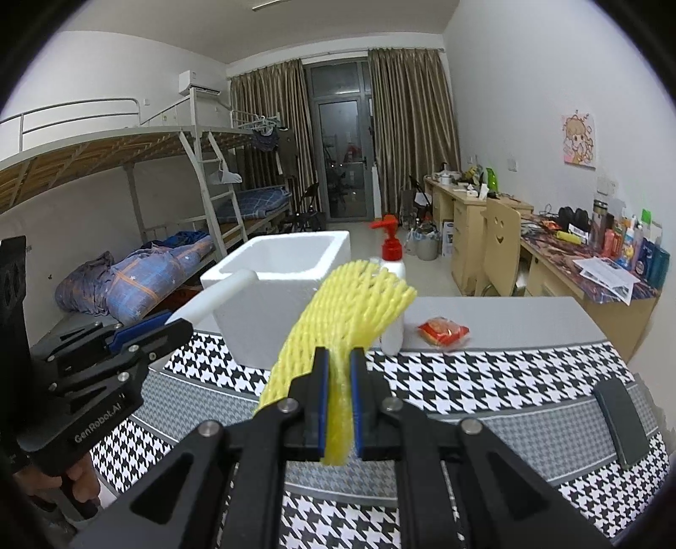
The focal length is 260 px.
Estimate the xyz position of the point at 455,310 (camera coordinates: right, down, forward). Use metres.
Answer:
(0.225, 0.043, 0.465)

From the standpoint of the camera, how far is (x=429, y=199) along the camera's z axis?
9.485 ft

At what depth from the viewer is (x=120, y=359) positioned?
105 mm

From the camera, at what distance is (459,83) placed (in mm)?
2309

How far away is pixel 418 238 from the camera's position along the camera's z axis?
2.404m

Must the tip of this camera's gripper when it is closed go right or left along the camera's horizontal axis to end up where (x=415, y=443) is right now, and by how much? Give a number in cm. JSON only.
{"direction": "right", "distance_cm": 2.0}

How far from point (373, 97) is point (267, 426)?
3.932 m

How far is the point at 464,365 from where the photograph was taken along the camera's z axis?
34.2cm

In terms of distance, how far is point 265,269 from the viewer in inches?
17.57

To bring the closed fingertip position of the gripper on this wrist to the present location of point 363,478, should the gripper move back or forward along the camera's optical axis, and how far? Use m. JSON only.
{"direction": "forward", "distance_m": 0.087}

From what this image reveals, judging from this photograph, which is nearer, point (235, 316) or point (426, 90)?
point (235, 316)

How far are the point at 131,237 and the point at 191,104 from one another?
1.374 meters

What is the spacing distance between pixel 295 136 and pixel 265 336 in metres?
3.747

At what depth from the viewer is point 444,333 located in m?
0.376

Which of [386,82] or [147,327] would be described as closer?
[147,327]

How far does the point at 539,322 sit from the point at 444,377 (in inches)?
10.11

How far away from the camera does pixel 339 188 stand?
12.393 ft

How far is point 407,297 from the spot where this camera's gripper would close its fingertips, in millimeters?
51

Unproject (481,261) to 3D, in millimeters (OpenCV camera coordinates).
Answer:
(840, -155, 1356)

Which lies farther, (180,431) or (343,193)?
(343,193)

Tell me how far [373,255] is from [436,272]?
0.722 metres

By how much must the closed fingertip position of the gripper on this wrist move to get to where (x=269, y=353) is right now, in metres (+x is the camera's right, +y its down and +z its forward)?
(-0.099, 0.056, 0.223)

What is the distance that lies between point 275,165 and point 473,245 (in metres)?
3.078

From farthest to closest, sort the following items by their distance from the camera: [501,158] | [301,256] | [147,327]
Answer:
[501,158], [301,256], [147,327]

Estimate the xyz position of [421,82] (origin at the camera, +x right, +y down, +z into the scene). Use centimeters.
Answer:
(115.9, -285.9, 262.1)

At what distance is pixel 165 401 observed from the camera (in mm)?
311

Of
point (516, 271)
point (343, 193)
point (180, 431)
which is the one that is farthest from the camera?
point (343, 193)
